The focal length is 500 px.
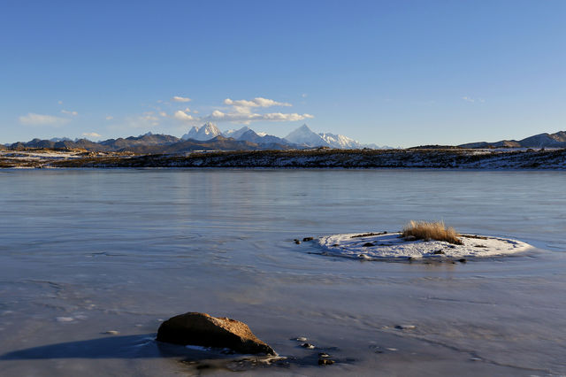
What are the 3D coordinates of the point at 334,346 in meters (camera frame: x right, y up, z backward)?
(0.58, -1.78, -5.68)

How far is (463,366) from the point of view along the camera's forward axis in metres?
5.11

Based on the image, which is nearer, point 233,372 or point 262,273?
point 233,372

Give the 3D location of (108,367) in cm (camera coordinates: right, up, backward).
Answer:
(-177, -182, -512)

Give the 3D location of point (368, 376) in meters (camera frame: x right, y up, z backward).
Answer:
(0.83, -1.82, -4.89)

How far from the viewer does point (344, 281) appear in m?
8.59

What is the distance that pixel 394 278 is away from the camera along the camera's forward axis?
28.9 ft

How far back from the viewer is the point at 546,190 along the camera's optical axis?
29.5 m

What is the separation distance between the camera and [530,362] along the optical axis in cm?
517

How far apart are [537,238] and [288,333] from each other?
9378mm

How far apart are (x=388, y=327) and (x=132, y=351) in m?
3.06

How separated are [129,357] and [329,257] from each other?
5.94m

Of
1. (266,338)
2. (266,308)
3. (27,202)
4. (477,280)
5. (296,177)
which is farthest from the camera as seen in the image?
(296,177)

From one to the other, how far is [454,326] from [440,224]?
6.37 meters

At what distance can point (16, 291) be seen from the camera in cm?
786

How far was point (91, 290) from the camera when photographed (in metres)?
7.97

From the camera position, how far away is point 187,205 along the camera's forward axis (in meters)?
22.2

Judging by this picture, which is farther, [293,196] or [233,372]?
[293,196]

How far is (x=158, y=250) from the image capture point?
11.5m

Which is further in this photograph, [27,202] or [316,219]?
[27,202]

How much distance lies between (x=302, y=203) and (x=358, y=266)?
13.1 meters

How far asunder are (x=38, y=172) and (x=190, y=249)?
70611mm

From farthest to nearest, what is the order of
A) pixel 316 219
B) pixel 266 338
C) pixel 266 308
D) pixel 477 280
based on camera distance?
pixel 316 219 > pixel 477 280 > pixel 266 308 > pixel 266 338
